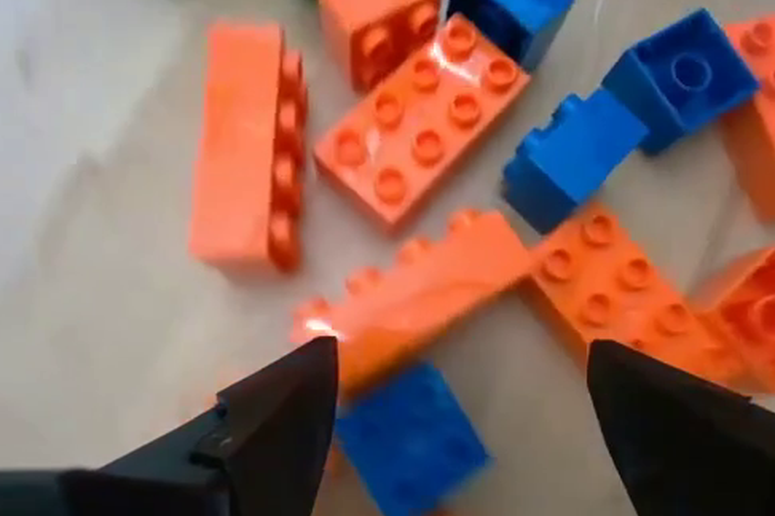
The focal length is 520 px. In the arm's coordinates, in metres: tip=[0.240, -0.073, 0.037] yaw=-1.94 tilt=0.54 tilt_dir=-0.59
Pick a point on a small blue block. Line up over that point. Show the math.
Small blue block: at (410, 441)
Spot straight below the gripper: (435, 368)
Gap right in the image ≈ -0.007 m
Gap up in the image ≈ -0.019 m
Image right, in the arm's axes = (cos(yaw), sin(yaw)) = (cos(-1.94), sin(-1.94)) = (-0.361, -0.933)
Image up, in the arm's axes = (-sin(yaw), cos(yaw)) = (0.933, -0.361)
Move = gap right × image right + gap up × image up = -0.007 × (-0.361, -0.933) + (-0.019) × (0.933, -0.361) = (-0.015, 0.013) m
New position = tip + move = (0.240, -0.073) + (-0.015, 0.013) = (0.225, -0.060) m
Length of the move = √((-0.015)² + 0.013²) = 0.01985 m
Lined up before the move (within 0.02 m)? 0.01985 < 0.02, so yes
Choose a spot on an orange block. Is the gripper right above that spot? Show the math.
Orange block: at (393, 147)
Spot straight below the gripper: (435, 368)
Gap right in the image ≈ -0.012 m
Gap up in the image ≈ 0.064 m
Image right, in the arm's axes = (cos(yaw), sin(yaw)) = (cos(-1.94), sin(-1.94)) = (-0.361, -0.933)
Image up, in the arm's axes = (-sin(yaw), cos(yaw)) = (0.933, -0.361)
Move = gap right × image right + gap up × image up = -0.012 × (-0.361, -0.933) + 0.064 × (0.933, -0.361) = (0.064, -0.012) m
New position = tip + move = (0.240, -0.073) + (0.064, -0.012) = (0.304, -0.085) m
Length of the move = √(0.064² + (-0.012)²) = 0.065 m
Lined up (within 0.02 m)? 0.065 ≥ 0.02, so no
